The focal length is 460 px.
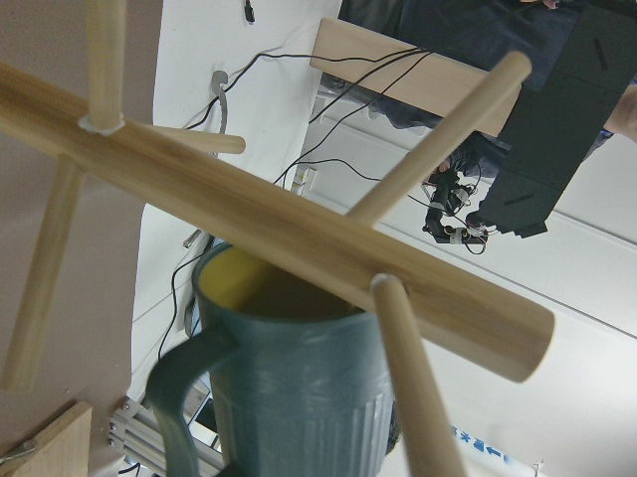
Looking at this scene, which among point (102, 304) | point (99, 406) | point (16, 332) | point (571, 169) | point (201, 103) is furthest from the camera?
point (571, 169)

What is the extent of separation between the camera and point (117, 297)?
1.518ft

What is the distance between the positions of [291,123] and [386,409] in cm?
88.1

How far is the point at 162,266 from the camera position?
742 mm

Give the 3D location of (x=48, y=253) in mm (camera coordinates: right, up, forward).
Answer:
(-91, -4, 156)

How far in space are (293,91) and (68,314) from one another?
0.66 metres

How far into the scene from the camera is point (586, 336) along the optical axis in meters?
2.31

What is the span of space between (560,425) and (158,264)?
256.4 centimetres

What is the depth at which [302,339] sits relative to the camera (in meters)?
0.14

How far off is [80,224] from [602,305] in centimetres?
245.6

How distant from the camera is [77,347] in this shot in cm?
43.6

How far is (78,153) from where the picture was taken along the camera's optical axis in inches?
6.14

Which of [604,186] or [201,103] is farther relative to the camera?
[604,186]

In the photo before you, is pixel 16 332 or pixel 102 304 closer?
pixel 16 332

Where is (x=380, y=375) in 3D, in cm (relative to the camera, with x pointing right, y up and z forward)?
(2.1, -4.5, 15.6)

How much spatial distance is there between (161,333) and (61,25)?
0.65 meters

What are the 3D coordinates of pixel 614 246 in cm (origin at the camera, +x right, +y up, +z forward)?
(136.1, -2.6, 212.5)

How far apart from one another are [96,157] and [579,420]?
290.6cm

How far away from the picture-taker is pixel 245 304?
0.17 metres

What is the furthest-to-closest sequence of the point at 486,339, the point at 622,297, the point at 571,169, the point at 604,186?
1. the point at 622,297
2. the point at 604,186
3. the point at 571,169
4. the point at 486,339

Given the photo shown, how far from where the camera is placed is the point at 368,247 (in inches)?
5.36

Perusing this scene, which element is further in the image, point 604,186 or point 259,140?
point 604,186

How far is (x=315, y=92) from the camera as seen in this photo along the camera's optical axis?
3.432 ft
